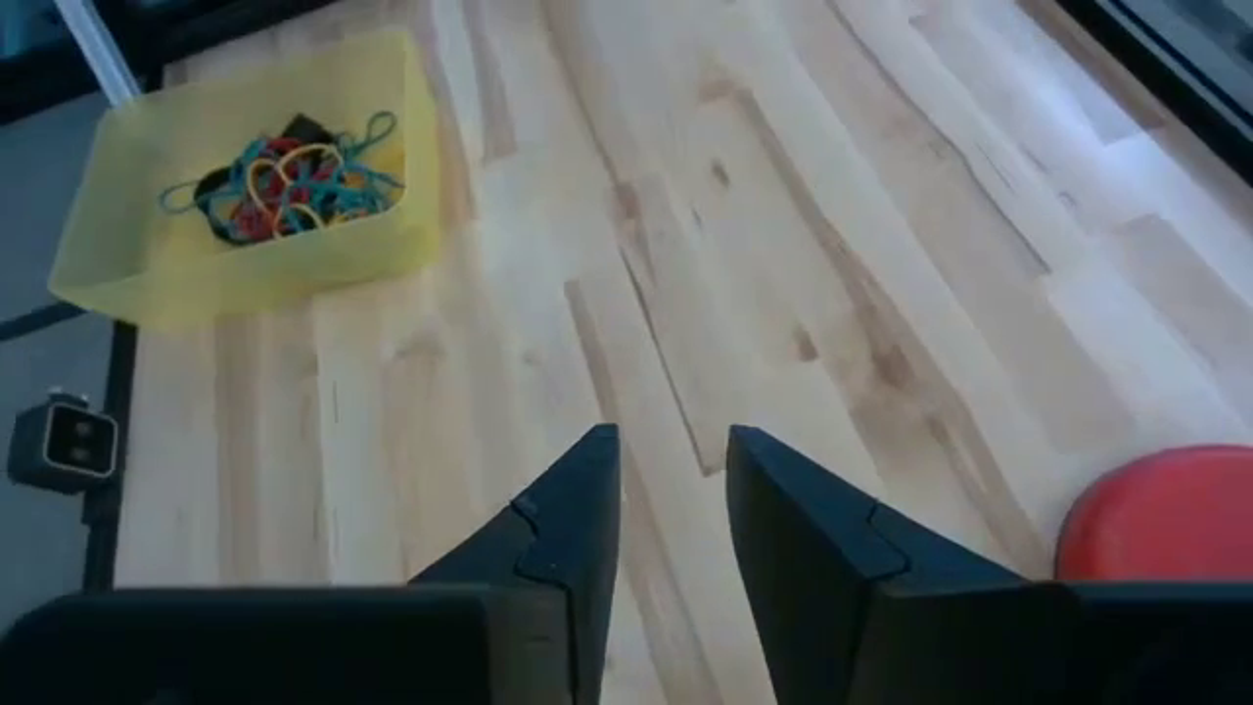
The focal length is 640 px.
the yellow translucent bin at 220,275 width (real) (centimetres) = 27.1
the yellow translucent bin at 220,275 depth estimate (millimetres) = 427
